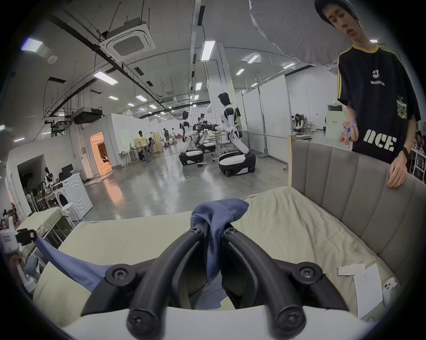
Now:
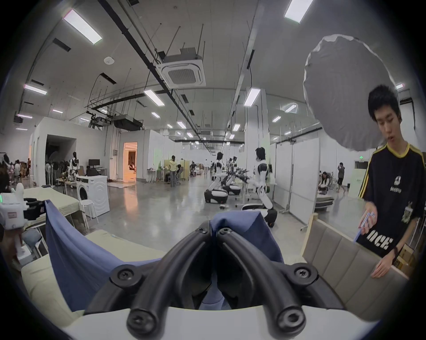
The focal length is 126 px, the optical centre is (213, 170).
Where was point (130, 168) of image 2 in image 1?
[104, 160]
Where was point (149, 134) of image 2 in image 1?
[111, 118]
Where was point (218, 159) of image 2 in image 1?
[184, 118]
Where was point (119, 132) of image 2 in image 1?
[81, 129]
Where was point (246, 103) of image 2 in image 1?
[203, 58]
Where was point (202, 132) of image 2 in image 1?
[165, 100]
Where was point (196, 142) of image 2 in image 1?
[162, 112]
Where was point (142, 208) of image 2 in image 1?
[125, 191]
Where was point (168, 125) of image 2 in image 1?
[129, 104]
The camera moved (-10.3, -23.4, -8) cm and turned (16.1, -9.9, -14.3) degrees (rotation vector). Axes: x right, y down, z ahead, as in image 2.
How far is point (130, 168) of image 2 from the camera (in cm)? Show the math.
Same point in image 1: (104, 160)
Lens distortion: too large to triangulate
Estimated depth ≈ 689.6 cm
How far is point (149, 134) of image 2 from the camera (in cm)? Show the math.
Same point in image 1: (111, 118)
Lens distortion: too large to triangulate
Estimated depth ≈ 658.1 cm
